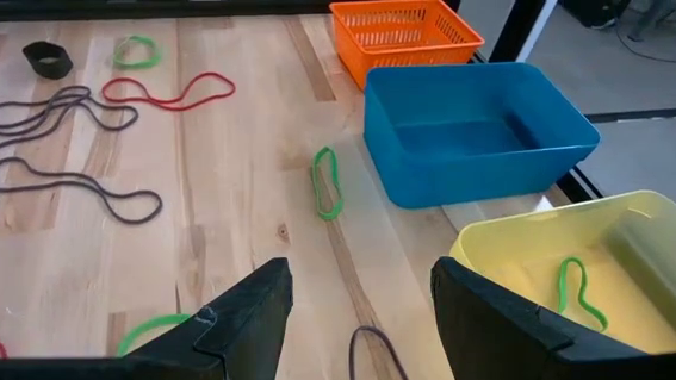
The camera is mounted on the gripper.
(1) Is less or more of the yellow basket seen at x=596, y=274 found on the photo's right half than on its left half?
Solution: more
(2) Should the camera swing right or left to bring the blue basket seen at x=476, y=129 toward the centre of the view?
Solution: right
